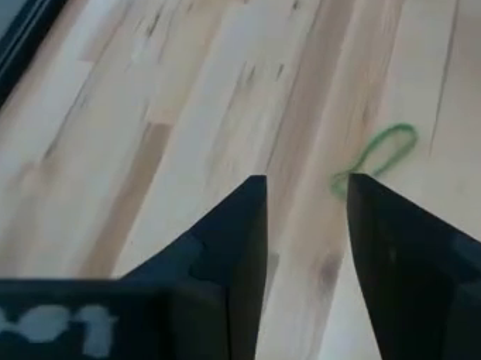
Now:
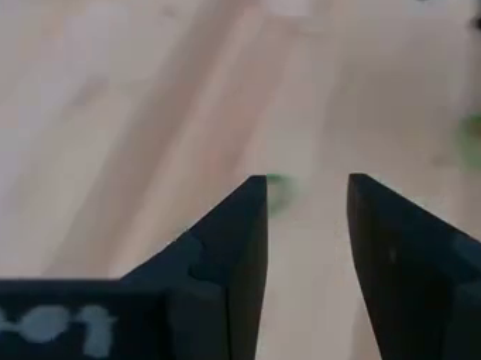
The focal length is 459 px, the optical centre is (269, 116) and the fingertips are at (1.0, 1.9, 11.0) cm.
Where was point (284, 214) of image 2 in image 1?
[413, 156]
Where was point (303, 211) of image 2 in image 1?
[429, 153]
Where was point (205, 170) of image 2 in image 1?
[346, 129]
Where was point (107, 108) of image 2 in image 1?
[263, 92]
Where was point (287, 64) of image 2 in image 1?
[401, 28]
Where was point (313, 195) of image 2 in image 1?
[436, 139]
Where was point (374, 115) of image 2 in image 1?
out of view
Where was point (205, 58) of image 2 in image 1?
[331, 38]
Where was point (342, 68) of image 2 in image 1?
[452, 20]
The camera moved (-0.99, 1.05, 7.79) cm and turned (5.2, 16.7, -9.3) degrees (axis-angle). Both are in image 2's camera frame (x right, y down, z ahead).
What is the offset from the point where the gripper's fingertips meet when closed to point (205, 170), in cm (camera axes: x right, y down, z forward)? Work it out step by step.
Same point in image 1: (346, 129)
Lens distortion: small
Corrected for the turn = (346, 129) rotated by (-5.2, -16.7, 9.3) degrees = (205, 172)
Parallax in y = 172 - 170 = 2 px, too small to triangulate
Estimated depth ≈ 29.6 cm
Right of the camera = (x - centre x) * depth / focal length = (205 - 269) * 29.6 / 459 = -4.1 cm
Down from the camera = (y - centre y) * depth / focal length = (170 - 116) * 29.6 / 459 = 3.5 cm
Offset = (right, down, depth) - fingertips = (-4.1, 3.5, 29.6) - (1.0, 1.9, 11.0) = (-5.1, 1.6, 18.6) cm
Between the fingers? no
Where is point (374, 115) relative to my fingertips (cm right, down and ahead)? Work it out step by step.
Same point in image 1: out of view, so can't triangulate
Estimated depth ≈ 32.4 cm
Right of the camera = (x - centre x) * depth / focal length = (374 - 269) * 32.4 / 459 = 7.4 cm
Down from the camera = (y - centre y) * depth / focal length = (115 - 116) * 32.4 / 459 = -0.1 cm
Offset = (right, down, depth) - fingertips = (7.4, -0.1, 32.4) - (1.0, 1.9, 11.0) = (6.4, -2.0, 21.4) cm
Between the fingers? no
